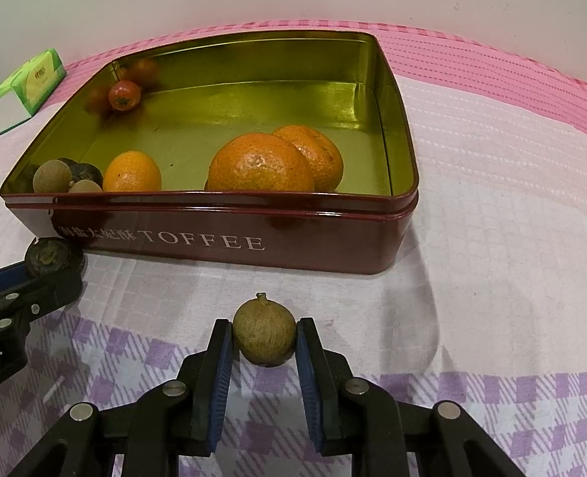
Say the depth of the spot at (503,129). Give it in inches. It's 8.0 inches away.
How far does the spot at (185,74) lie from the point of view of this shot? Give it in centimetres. It's roughly 23.7 centimetres from the lens.
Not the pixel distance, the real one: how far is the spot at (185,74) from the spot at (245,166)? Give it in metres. It comes to 0.192 metres.
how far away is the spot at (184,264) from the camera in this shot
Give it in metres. About 0.149 metres.
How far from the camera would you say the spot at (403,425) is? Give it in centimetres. It's roughly 6.7 centimetres from the lens.
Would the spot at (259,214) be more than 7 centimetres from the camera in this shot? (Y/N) Y
